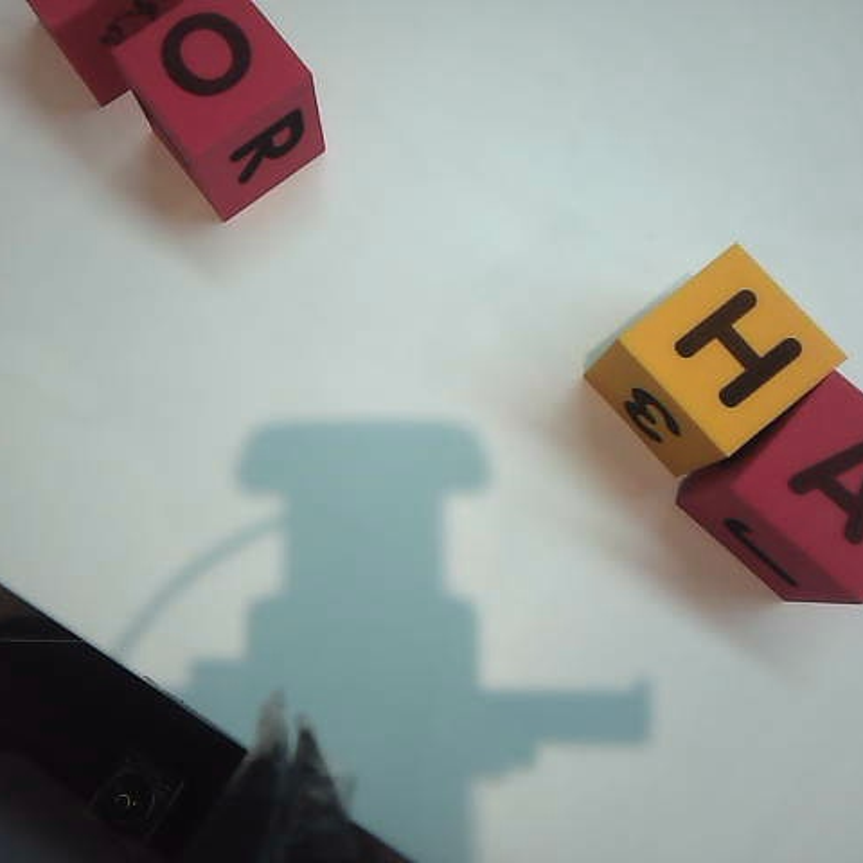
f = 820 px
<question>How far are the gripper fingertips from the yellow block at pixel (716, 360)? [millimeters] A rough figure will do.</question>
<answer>207 mm</answer>
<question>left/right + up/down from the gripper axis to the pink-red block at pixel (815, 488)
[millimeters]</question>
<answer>Right: 141 mm, down: 62 mm</answer>
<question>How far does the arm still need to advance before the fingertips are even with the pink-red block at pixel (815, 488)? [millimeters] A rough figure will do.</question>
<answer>142 mm</answer>
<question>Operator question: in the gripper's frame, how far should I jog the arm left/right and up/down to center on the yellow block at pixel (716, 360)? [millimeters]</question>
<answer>Right: 114 mm, down: 34 mm</answer>
